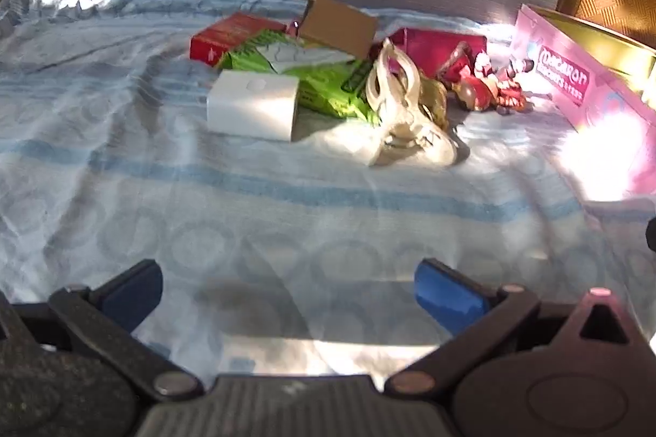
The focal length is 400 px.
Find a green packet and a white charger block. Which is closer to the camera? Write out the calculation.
Green packet: pixel (328, 80), depth ~ 27.8 cm
White charger block: pixel (253, 112), depth ~ 24.3 cm
Compare the depths: 24.3 < 27.8
Answer: white charger block
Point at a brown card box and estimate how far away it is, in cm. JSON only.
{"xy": [339, 26], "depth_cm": 35.2}
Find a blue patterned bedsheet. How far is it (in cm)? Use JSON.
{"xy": [69, 150], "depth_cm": 22.3}
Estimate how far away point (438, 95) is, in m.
0.27
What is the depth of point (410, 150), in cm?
25.6
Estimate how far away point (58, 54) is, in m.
0.35
